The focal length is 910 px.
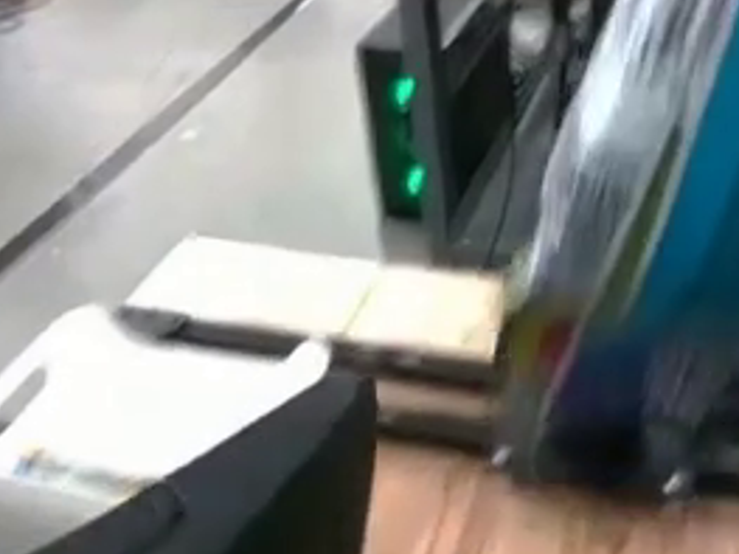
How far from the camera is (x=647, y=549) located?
519 millimetres

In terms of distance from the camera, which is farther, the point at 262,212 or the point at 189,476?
the point at 262,212

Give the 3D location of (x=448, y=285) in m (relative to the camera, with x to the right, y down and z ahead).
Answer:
(0.065, 0.007, 0.733)

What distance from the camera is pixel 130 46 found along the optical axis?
11.432ft

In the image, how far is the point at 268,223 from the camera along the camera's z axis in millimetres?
2346

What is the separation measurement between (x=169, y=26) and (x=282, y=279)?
3.068 metres

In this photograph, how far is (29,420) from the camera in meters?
0.602

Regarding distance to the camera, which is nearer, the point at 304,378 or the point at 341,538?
the point at 341,538

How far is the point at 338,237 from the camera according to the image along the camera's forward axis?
2.249 meters

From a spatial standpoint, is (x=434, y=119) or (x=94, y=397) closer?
(x=94, y=397)

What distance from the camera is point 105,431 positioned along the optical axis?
595 millimetres

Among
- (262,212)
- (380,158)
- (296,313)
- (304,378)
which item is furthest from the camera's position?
(262,212)

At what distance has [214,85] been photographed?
3.092m

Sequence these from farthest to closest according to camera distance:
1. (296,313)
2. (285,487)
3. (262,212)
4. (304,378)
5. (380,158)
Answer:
(262,212), (380,158), (296,313), (304,378), (285,487)

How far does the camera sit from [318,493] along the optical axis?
3.31 inches

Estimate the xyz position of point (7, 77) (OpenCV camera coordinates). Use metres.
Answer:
(-1.237, -0.696, 3.381)

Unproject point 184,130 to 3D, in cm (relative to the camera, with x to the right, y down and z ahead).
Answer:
(-54.1, -44.0, 284.7)

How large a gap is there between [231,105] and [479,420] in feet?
8.047

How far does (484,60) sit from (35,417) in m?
1.435

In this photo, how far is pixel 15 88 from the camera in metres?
3.305

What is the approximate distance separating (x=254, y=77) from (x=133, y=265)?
3.379 feet

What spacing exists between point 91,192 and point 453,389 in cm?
218.2

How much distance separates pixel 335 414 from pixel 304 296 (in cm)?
65.3
